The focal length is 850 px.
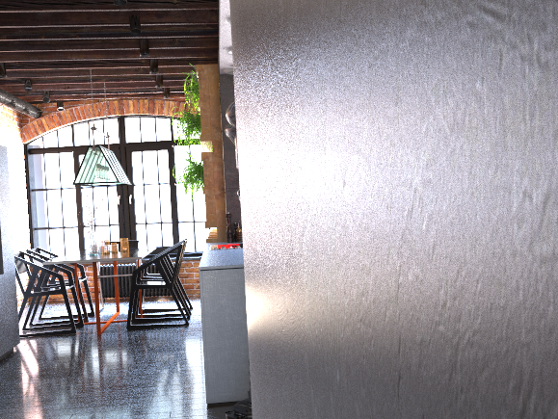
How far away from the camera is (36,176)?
1231 centimetres

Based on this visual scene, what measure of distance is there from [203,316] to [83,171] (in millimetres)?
4055

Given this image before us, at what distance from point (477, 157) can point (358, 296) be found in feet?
0.79

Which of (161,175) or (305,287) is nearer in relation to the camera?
(305,287)

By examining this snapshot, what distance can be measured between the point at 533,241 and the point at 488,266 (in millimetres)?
37

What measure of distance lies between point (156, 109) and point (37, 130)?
5.53 feet

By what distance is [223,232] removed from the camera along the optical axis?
8.27m

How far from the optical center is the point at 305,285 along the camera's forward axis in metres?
0.78

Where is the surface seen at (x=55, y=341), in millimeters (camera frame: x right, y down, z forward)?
(-2068, 1231, 8135)

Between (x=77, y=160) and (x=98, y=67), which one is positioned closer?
(x=98, y=67)

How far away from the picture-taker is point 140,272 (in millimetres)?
9058

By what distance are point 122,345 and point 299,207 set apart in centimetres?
710

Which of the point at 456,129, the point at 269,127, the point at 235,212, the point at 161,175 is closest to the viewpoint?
the point at 456,129

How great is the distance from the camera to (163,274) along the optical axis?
8596 mm

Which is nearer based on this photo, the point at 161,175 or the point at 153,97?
the point at 153,97

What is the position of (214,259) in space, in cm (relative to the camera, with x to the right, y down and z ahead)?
(-43, 34, 576)

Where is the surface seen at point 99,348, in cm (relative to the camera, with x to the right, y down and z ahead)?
(-155, 121, 759)

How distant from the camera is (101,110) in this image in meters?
11.5

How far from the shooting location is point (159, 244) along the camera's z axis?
4832 centimetres

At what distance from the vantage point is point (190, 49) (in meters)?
8.25

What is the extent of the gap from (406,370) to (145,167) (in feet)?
159

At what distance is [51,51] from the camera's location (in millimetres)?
8167

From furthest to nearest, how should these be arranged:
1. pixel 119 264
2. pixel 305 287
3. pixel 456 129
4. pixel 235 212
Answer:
pixel 119 264 → pixel 235 212 → pixel 305 287 → pixel 456 129
